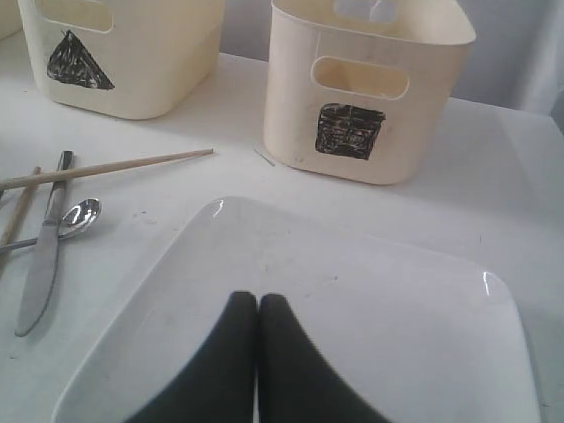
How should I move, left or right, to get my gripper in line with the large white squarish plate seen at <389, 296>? right
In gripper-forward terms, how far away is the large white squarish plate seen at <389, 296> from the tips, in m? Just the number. 0.207
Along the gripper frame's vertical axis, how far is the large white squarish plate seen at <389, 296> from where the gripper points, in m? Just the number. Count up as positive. -0.120
